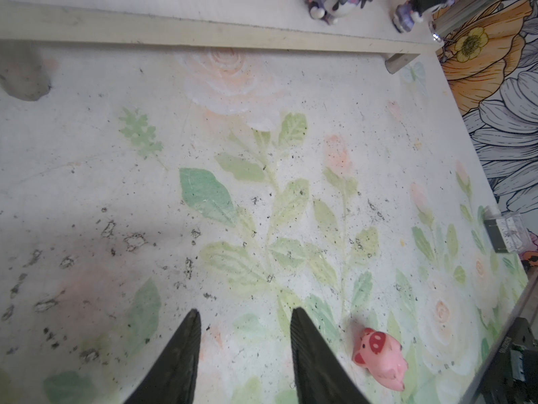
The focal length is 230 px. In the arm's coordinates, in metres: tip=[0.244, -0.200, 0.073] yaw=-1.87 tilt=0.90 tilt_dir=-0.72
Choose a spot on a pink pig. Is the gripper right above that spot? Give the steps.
Pink pig: pixel (377, 352)
Spot straight below the gripper: (200, 309)
Offset right in the image ≈ 0.140 m
Offset up in the image ≈ -0.035 m
Image right, in the arm's axes = (cos(yaw), sin(yaw)) = (cos(-1.87), sin(-1.87)) = (-0.295, -0.956)
Image up, in the arm's axes = (-sin(yaw), cos(yaw)) = (0.956, -0.295)
Move = offset right * image right + offset up * image up = 0.140 * (-0.295, -0.956) + (-0.035) * (0.956, -0.295) = (-0.075, -0.124) m
Goal = tip + move = (0.244, -0.200) + (-0.075, -0.124) = (0.169, -0.324) m
Distance to move = sqrt((-0.075)^2 + (-0.124)^2) = 0.145 m
Lined up (within 0.02 m)? 0.145 >= 0.02, so no
